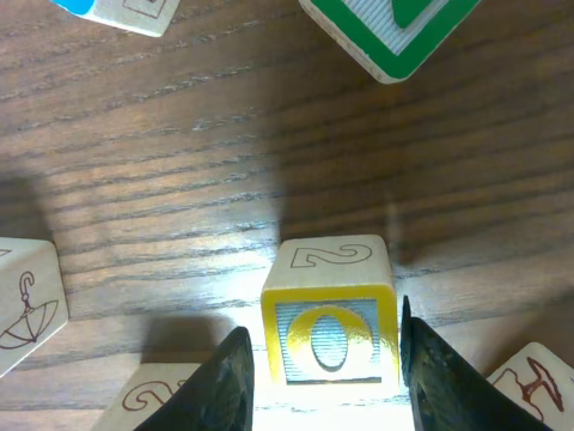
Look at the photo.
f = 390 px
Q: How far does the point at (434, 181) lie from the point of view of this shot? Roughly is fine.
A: ~10 cm
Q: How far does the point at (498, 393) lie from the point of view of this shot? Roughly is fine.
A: ~6 cm
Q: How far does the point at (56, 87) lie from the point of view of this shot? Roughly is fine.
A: ~11 cm
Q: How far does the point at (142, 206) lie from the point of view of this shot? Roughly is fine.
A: ~12 cm
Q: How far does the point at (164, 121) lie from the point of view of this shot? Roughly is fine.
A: ~11 cm
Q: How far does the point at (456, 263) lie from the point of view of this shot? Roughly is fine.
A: ~11 cm
